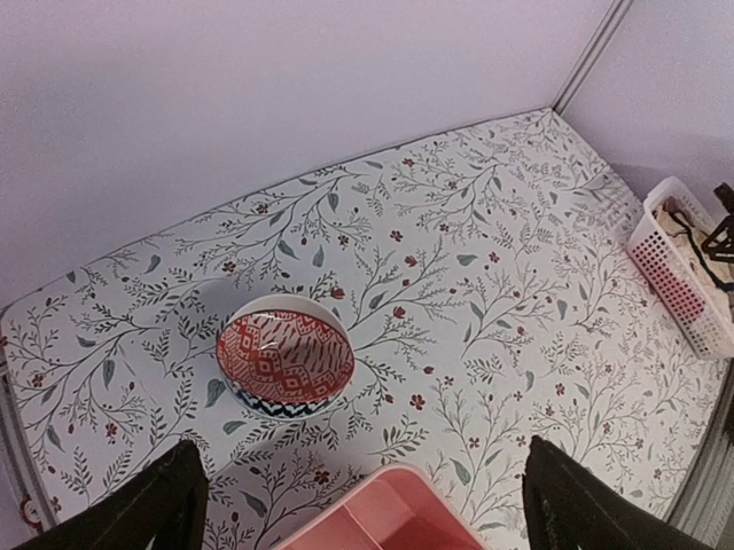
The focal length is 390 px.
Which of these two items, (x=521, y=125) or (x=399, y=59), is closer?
(x=399, y=59)

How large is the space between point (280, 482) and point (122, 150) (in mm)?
349

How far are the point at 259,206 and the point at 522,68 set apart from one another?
0.537 meters

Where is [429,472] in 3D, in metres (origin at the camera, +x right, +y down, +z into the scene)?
(0.067, 0.208, 0.360)

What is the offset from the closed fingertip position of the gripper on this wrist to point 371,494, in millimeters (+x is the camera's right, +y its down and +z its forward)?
(7, 163, 238)

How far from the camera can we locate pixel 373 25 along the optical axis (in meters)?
0.374

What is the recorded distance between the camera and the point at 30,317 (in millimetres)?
334

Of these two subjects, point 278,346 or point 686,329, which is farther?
point 686,329

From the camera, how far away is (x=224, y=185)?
1.460 ft

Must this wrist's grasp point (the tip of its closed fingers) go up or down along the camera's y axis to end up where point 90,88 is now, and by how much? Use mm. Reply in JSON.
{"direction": "up", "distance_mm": 199}

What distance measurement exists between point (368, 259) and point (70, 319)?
362 mm

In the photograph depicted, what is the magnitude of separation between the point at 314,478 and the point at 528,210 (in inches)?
19.78

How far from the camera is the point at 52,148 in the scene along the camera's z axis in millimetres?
255

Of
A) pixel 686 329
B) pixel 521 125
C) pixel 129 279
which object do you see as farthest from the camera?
pixel 521 125

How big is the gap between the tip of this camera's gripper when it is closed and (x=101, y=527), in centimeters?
6.6

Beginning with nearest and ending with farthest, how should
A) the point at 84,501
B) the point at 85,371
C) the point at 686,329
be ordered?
the point at 84,501 → the point at 85,371 → the point at 686,329

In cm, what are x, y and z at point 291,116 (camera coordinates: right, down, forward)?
(-8.2, -17.6, 42.1)

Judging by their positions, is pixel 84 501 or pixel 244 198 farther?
pixel 244 198

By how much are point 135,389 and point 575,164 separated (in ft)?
2.742

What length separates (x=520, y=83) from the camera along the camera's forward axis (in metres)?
0.659

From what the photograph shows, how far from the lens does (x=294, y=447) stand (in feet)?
1.139

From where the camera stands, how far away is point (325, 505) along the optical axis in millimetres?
324

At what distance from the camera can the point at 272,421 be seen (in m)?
0.356

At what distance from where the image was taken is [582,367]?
46.4cm

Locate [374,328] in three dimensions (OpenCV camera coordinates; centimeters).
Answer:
(1.2, 6.5, 43.1)

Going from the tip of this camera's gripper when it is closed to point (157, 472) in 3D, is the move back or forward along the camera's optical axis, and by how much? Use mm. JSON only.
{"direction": "back", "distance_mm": 22}

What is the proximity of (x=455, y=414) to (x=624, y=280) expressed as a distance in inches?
16.25
